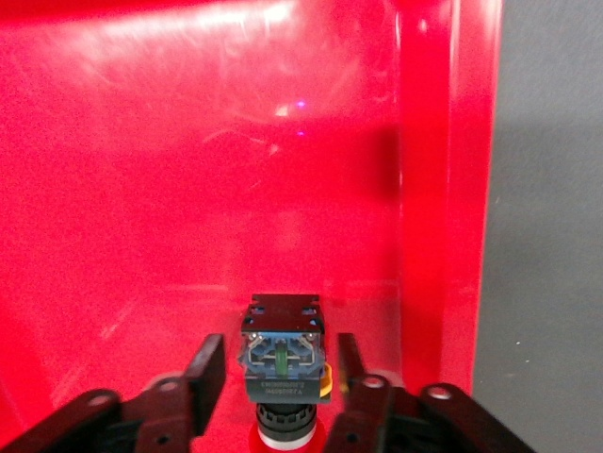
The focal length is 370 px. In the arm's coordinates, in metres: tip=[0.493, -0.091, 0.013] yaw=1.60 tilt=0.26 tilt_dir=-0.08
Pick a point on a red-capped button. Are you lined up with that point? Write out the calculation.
Red-capped button: pixel (284, 330)
Where the gripper would land: (281, 368)
Error right in the picture ≈ 0.003 m
Error up in the picture ≈ 0.025 m
Picture right, in the arm's axes = (cos(yaw), sin(yaw)) = (cos(1.60), sin(1.60)) = (-0.029, 1.000)
Picture up, in the arm's axes = (-sin(yaw), cos(yaw)) = (-1.000, -0.029)
Move = error right * picture right + error up * picture up = 0.003 * (-0.029, 1.000) + 0.025 * (-1.000, -0.029) = (-0.025, 0.002) m
New position = tip + move = (0.493, -0.091) + (-0.025, 0.002) = (0.468, -0.089) m
Distance to move = sqrt((-0.025)^2 + 0.002^2) = 0.025 m
Lined up (within 0.02 m)? 0.025 >= 0.02, so no
